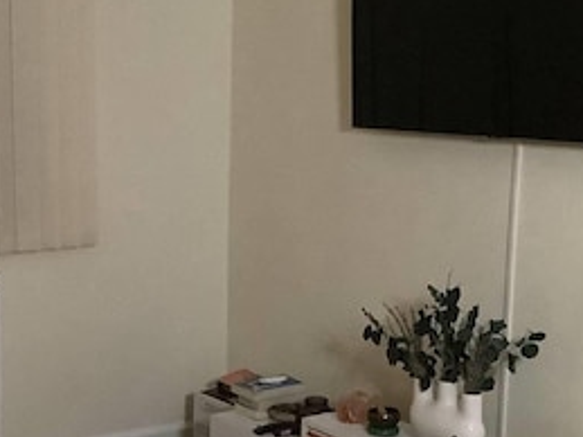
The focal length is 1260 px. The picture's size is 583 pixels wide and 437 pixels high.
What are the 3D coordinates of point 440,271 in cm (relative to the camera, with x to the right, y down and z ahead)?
(45, 16, 394)

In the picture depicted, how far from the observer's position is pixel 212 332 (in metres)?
4.80

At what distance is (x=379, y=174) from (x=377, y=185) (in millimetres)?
38

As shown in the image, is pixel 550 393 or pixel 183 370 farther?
pixel 183 370

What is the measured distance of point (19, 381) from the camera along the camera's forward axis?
431 cm

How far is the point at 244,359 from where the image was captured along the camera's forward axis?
4772mm

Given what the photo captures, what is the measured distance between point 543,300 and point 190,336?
157 cm

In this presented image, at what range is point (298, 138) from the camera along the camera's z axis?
14.6 feet

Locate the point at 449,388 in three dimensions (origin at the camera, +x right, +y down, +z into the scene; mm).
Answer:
(426, 464, 3497)

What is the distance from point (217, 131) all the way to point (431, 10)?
1.21m

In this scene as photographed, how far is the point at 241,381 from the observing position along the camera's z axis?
14.3 ft

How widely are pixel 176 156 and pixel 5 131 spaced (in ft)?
2.42

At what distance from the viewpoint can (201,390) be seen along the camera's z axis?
15.7 feet

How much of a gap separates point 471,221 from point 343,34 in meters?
0.82

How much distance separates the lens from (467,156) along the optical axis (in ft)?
12.5

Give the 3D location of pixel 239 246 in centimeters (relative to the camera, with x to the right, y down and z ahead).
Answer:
(-19, 11, 475)

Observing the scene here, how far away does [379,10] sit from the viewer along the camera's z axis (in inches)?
155

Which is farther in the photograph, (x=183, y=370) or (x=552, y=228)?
(x=183, y=370)

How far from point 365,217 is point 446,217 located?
37 centimetres

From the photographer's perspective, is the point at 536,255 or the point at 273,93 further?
the point at 273,93

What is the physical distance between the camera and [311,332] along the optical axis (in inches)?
175
